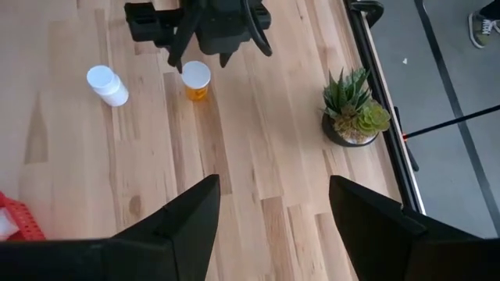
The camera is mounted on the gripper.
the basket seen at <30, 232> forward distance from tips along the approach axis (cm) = 17.2
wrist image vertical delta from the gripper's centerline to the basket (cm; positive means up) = -17.5
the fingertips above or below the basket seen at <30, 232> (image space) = above
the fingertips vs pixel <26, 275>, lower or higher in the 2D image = higher
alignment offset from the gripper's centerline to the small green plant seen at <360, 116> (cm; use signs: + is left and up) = -16.5, -5.5
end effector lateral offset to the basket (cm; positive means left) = 30.7
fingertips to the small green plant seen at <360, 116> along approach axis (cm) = 31.4
